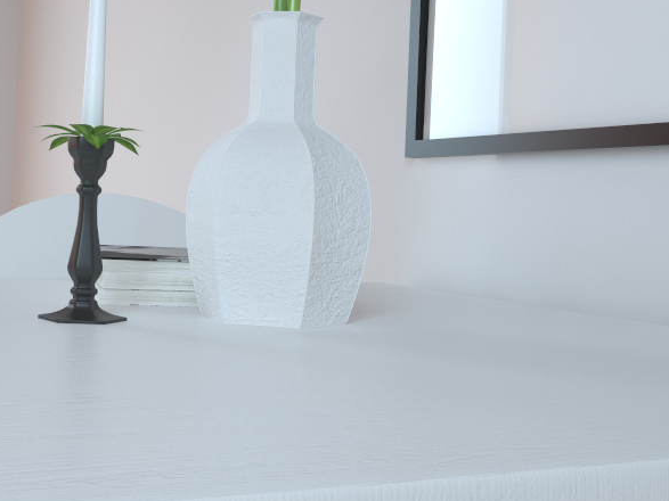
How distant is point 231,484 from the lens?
0.32 meters

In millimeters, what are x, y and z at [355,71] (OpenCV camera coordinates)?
(29, -256, 1438)

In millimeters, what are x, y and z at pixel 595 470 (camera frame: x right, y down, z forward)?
(92, 78, 380)

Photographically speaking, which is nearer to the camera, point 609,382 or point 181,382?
point 181,382

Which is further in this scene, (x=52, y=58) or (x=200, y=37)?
(x=52, y=58)

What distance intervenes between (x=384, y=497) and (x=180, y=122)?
1.72 metres

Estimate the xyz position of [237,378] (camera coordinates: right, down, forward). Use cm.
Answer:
(-5, 6, 51)

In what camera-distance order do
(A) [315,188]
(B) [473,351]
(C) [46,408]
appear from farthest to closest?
(A) [315,188] → (B) [473,351] → (C) [46,408]

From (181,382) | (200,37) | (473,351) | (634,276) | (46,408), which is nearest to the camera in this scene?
(46,408)

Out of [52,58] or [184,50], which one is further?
[52,58]

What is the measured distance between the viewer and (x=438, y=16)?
126 centimetres

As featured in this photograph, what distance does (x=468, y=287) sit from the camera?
1217 millimetres

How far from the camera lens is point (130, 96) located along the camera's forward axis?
2.26m

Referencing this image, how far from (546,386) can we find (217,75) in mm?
1392

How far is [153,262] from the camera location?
858mm

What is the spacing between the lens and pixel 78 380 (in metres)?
0.48

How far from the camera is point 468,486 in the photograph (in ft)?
1.15

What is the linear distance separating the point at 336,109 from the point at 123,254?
642 millimetres

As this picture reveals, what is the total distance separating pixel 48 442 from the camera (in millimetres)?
356

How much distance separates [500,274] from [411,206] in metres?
0.19

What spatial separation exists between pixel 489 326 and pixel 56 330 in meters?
0.36

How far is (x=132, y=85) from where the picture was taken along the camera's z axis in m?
2.25

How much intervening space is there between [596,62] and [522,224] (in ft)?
0.66
